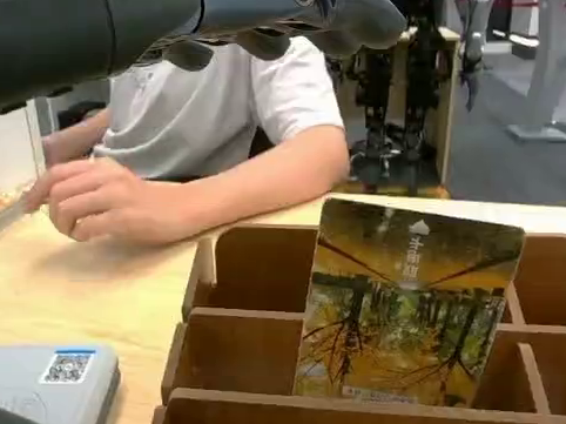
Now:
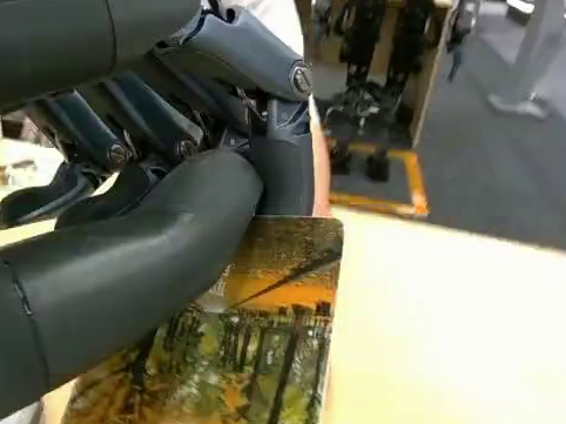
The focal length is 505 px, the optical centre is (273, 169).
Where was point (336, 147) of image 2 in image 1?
[366, 189]
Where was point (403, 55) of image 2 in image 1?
[418, 90]
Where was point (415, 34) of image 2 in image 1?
[427, 67]
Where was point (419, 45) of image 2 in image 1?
[433, 78]
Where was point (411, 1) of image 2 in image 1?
[418, 37]
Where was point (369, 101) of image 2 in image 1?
[390, 145]
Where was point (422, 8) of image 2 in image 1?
[430, 41]
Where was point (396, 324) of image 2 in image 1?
hidden
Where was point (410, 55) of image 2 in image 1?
[425, 90]
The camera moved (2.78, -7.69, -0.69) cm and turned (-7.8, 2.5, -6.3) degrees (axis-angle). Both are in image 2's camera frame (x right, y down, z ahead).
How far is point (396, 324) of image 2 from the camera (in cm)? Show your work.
In image 1: hidden, so can't triangulate
Depth ≈ 39.8 cm
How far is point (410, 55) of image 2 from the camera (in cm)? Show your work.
In image 1: (425, 90)
Lens distortion: small
Without the rotation = (425, 90) rotated by (7.8, -2.5, 6.3) degrees = (417, 36)
Shift in y = 36 − 55 = -19 px
Pixels from centre = 36 − 169 = -133 px
Depth = (focal length × move down − pixels from centre × move ahead) ÷ shift = (505 × (-7.69) − (-133) × (-0.69)) ÷ (-19) = (-3883.45 − 91.77) ÷ (-19) = -3975.22 ÷ (-19) = 209.2 cm
